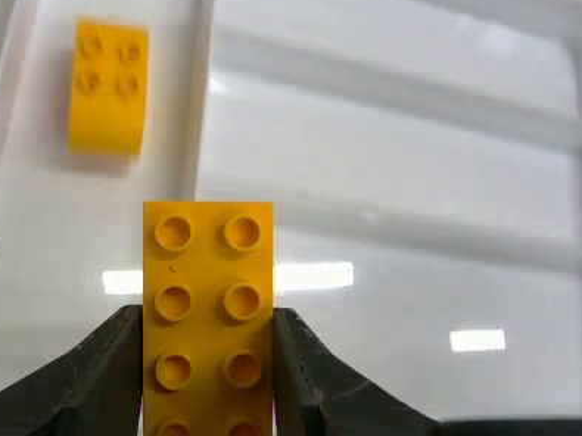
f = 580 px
Estimate the distance from the camera to the surface at [348, 0].
=> 34.9 centimeters
Estimate the distance from the camera to the surface at [438, 318].
=> 31.6 centimeters
Estimate the distance from the camera to the surface at [257, 373].
=> 13.5 centimeters
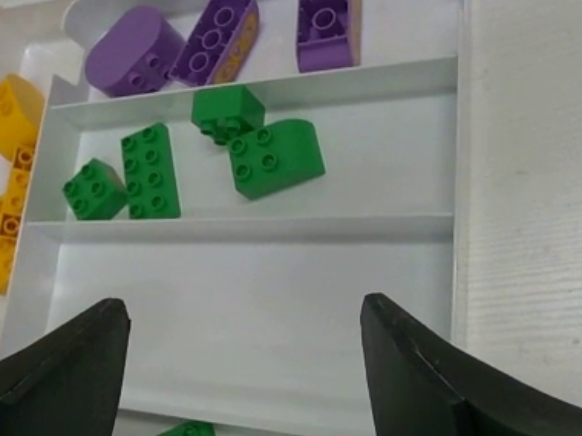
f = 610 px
Estimate the distance from the camera to the surface at [213, 139].
=> 36.1 centimeters
Estimate the distance from the camera to the surface at [45, 366].
=> 9.6 centimeters
Estimate the distance from the camera to the surface at [184, 389].
=> 33.6 centimeters
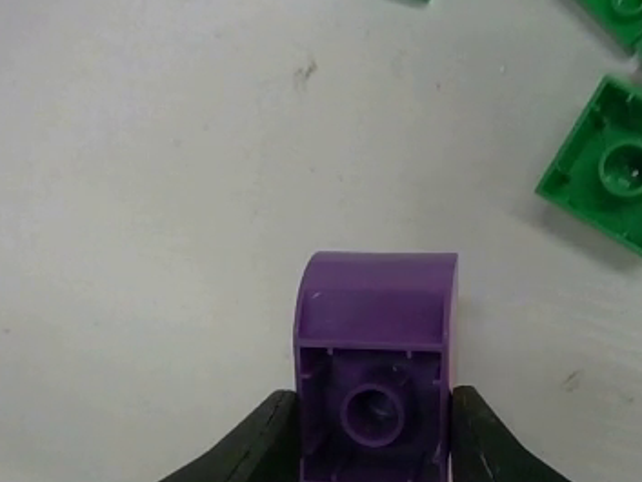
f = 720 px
Estimate the distance from the camera to the surface at [557, 268].
=> 18.8 centimeters
Estimate the distance from the camera to the surface at [77, 397].
=> 26.2 centimeters
Estimate the distance from the camera to the surface at [279, 13].
=> 23.0 centimeters
